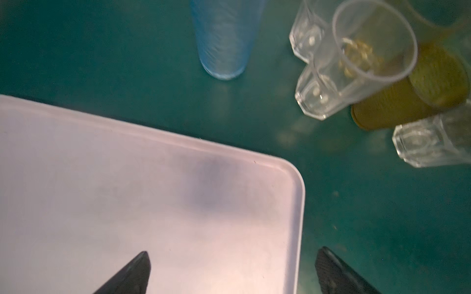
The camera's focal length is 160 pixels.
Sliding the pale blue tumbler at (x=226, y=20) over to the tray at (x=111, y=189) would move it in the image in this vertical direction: down.
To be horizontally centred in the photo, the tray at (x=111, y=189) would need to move right.
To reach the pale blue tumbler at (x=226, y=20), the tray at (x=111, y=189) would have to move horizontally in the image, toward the right.
